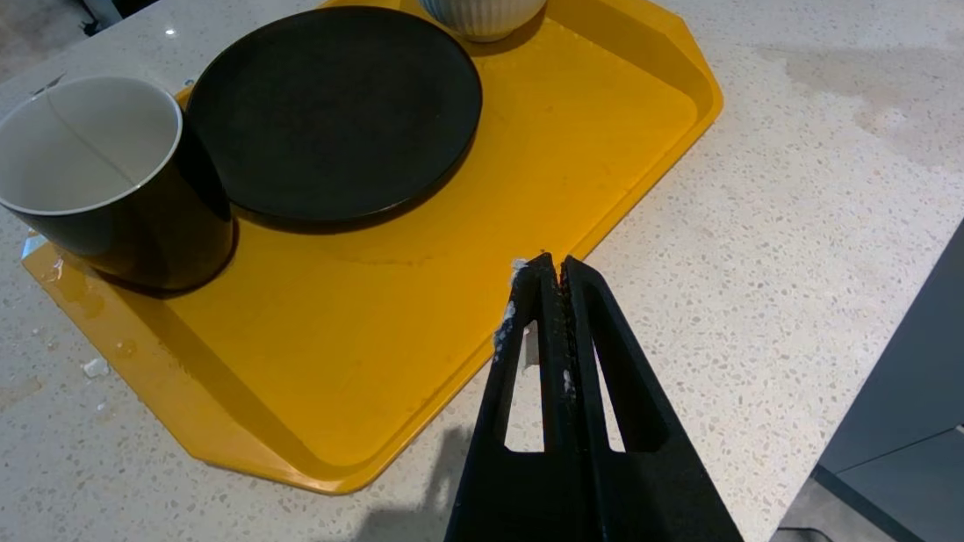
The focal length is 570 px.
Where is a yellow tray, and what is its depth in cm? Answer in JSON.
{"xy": [644, 58], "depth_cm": 43.0}
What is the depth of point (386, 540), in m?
0.277
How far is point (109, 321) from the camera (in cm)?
29.8
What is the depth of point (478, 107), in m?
0.391
